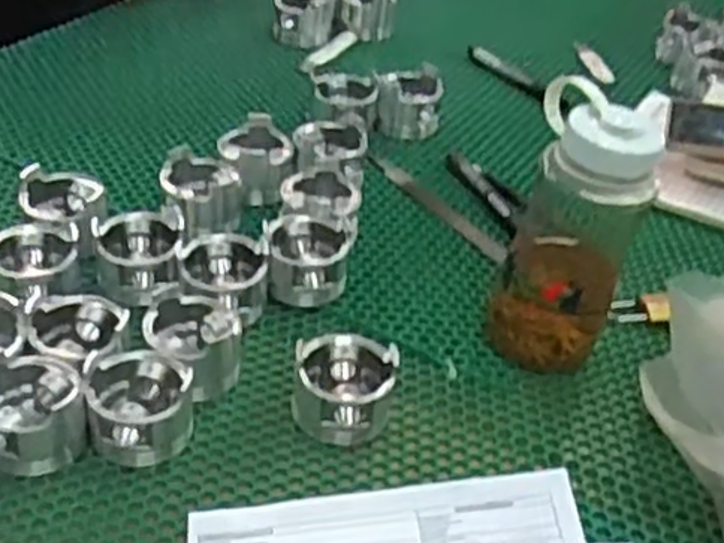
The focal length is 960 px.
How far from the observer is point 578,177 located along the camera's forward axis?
61.3cm

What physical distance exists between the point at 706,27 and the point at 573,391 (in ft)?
2.080

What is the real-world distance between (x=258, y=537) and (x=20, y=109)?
1.834 feet

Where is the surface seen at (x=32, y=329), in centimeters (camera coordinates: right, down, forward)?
(-21.1, 3.7, 60.7)

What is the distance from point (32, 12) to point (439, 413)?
836 mm

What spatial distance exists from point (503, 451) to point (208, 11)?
0.707m

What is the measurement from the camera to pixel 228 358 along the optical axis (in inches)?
25.06

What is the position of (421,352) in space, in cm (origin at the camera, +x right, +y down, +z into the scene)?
(4.2, 5.8, 68.6)

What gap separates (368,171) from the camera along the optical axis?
34.36 inches

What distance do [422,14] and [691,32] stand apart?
1.058 ft

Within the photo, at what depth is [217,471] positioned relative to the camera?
0.586 meters

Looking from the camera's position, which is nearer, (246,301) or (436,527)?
(436,527)

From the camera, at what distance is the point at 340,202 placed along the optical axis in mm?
750

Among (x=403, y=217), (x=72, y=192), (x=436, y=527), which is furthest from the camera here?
(x=403, y=217)

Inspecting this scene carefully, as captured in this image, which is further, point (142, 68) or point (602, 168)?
point (142, 68)

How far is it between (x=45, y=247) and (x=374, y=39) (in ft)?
1.773

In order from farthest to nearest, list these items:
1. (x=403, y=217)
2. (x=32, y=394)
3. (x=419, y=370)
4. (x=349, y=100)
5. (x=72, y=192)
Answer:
1. (x=349, y=100)
2. (x=403, y=217)
3. (x=72, y=192)
4. (x=419, y=370)
5. (x=32, y=394)

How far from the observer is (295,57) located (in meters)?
1.048

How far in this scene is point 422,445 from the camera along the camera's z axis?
24.47 inches

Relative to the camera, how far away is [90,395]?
1.870 feet

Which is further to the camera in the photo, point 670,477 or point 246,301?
point 246,301

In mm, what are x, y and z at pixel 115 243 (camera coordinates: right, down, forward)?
(-184, -21, 713)

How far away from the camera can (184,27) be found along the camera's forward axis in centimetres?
108.7
